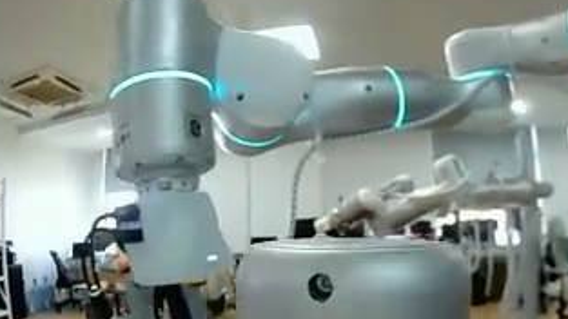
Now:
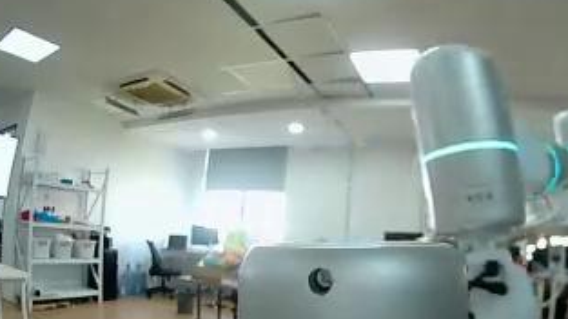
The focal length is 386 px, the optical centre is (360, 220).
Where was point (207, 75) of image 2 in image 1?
[97, 67]
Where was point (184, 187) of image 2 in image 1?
[82, 191]
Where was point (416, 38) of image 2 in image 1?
[308, 12]
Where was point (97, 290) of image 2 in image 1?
[6, 311]
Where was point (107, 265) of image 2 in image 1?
[14, 282]
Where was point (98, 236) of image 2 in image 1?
[1, 251]
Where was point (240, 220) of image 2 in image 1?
hidden
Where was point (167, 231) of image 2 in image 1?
[70, 239]
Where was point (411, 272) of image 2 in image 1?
moved
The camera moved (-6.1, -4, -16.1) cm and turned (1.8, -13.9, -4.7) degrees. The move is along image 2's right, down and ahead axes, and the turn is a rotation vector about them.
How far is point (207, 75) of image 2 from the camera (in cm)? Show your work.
In image 1: (97, 67)
Lens distortion: too large to triangulate
Estimated depth ≈ 349.4 cm
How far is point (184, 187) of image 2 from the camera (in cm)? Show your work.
In image 1: (82, 191)
Lens distortion: too large to triangulate
Estimated depth ≈ 593.9 cm
